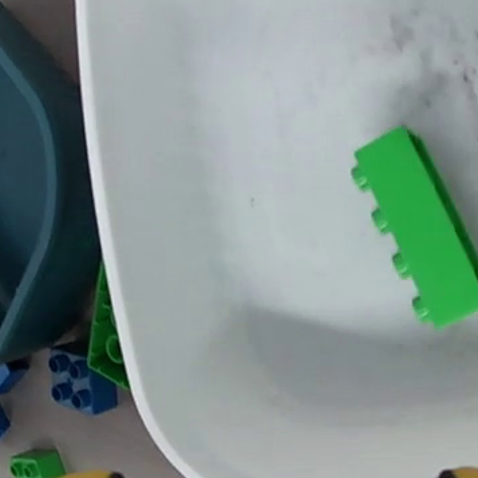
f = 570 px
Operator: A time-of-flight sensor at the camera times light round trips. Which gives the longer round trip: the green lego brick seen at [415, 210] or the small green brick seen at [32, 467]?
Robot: the small green brick
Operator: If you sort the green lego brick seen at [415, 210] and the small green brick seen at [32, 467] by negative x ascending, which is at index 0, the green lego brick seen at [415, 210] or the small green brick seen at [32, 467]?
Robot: the green lego brick
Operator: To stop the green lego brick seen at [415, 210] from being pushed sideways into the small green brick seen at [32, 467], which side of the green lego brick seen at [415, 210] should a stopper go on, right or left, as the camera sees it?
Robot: left
